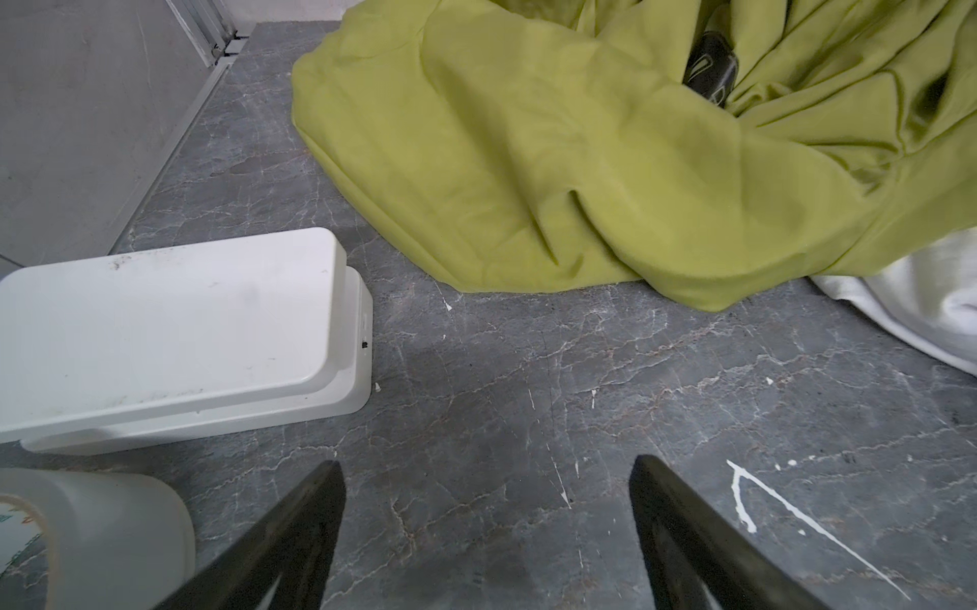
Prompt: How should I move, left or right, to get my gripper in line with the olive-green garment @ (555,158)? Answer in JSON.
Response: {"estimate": "right"}

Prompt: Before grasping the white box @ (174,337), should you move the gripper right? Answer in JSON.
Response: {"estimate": false}

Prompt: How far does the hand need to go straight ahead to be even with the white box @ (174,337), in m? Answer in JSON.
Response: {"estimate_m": 0.049}

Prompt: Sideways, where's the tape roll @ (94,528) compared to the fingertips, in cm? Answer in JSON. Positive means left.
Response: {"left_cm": 13.3}

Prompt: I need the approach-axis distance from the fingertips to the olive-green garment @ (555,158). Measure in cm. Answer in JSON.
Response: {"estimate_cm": 10.0}

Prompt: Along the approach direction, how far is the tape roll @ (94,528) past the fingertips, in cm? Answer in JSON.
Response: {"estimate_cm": 1.0}

